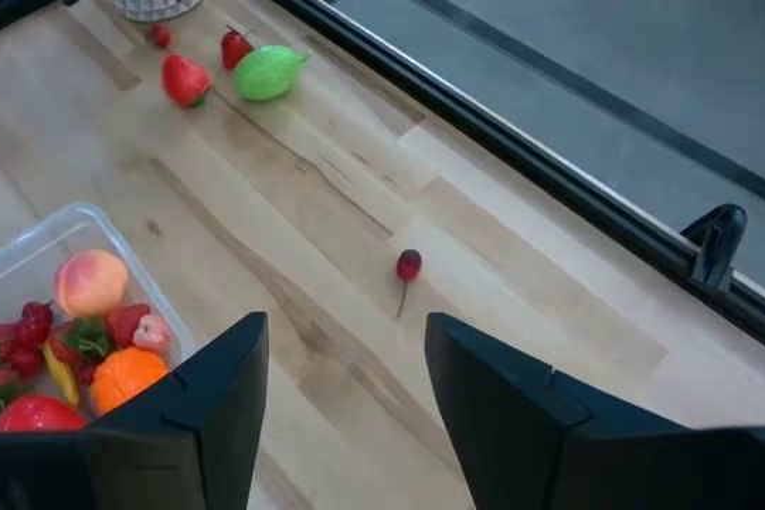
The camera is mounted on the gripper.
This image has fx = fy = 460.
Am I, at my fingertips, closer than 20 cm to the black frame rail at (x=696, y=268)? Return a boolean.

false

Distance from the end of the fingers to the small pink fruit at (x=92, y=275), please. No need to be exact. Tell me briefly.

29 cm away.

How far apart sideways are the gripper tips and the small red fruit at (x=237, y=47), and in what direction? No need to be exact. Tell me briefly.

Roughly 9 cm to the left for the small red fruit at (x=237, y=47).

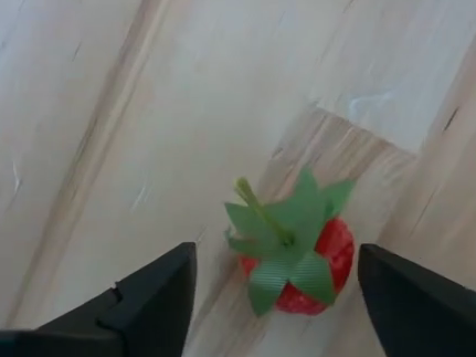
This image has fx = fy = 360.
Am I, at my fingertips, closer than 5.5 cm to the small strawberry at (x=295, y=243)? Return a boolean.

true

